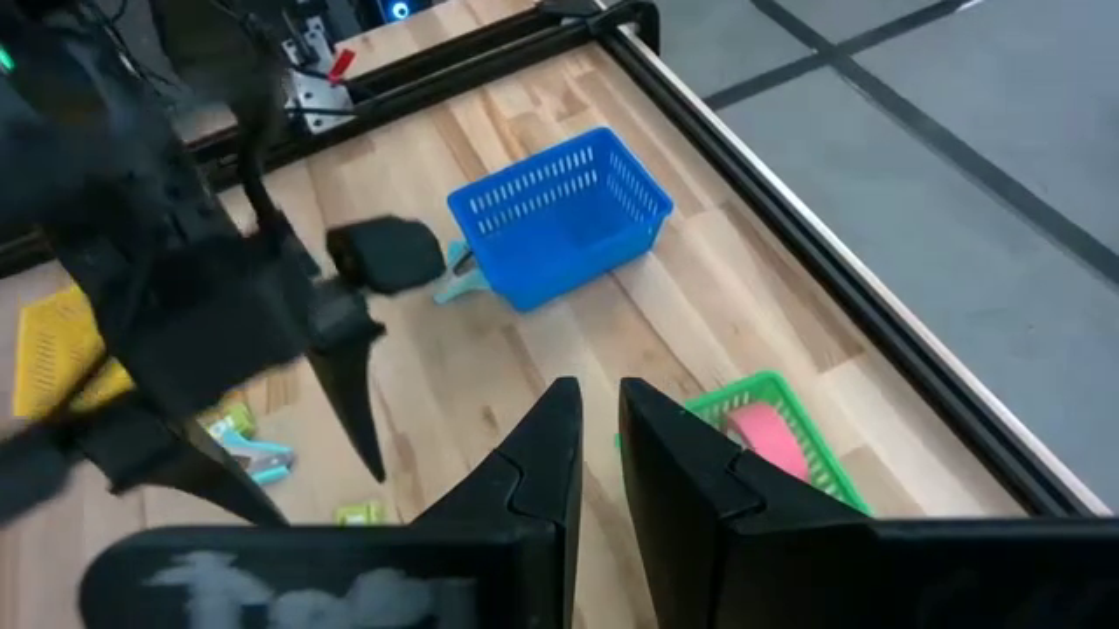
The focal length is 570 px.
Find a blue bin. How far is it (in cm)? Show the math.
Pixel: (562, 217)
Edges: (536, 154), (595, 277)
Span in the image = √((595 - 536)² + (277 - 154)²) = 136 px
True span ≈ 12.1 cm
Depth = focal length · true span / span in the image = 570 · 12.1 / 136 = 50.7 cm
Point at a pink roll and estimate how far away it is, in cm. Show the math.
Pixel: (756, 425)
Edges: (740, 409), (808, 477)
Span in the image = √((808 - 740)² + (477 - 409)²) = 96 px
True span ≈ 5.4 cm
Depth = focal length · true span / span in the image = 570 · 5.4 / 96 = 32.1 cm
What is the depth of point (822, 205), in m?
1.618
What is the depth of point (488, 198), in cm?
49.1
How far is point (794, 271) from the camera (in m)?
0.463
